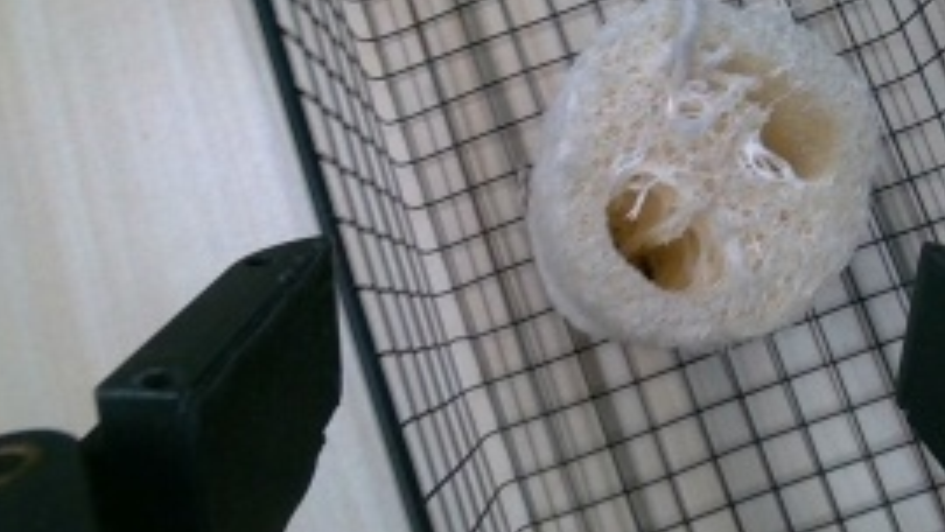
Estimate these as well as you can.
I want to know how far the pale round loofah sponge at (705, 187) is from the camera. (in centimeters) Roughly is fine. ~13 centimeters
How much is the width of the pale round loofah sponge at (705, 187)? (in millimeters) ~60 millimeters
